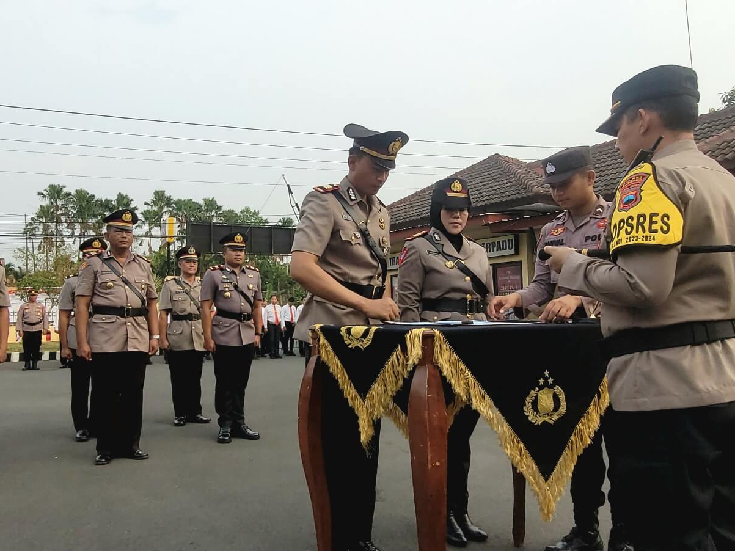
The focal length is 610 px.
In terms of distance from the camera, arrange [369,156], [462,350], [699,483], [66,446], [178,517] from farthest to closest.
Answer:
[66,446], [178,517], [369,156], [462,350], [699,483]

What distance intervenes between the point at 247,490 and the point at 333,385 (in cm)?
180

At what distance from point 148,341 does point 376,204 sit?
305 cm

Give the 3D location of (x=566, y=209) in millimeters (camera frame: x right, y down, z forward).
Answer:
(1049, -347, 3259)

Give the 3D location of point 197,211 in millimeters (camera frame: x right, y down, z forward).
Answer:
(-12926, -4855, 46189)

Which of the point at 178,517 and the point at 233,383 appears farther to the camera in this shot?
the point at 233,383

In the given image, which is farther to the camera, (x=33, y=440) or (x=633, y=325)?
(x=33, y=440)

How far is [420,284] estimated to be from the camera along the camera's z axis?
11.1ft

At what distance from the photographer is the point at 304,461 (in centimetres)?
259

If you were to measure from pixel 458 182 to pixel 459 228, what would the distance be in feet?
0.86

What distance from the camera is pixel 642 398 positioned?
1721 mm

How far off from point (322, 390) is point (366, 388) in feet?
1.07

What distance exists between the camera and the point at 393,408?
8.31ft

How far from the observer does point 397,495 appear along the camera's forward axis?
3911 millimetres

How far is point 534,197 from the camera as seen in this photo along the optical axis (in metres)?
12.5

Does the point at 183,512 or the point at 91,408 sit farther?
the point at 91,408

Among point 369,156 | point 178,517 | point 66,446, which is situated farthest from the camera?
point 66,446

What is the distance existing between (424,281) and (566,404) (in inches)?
47.8

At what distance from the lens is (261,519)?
11.3ft

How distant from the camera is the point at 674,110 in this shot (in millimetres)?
1846

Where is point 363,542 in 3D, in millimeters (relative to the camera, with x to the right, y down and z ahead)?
(-18, 1204, 2764)

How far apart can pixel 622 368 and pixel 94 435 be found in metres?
5.62

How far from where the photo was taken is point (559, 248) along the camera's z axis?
2.00 metres
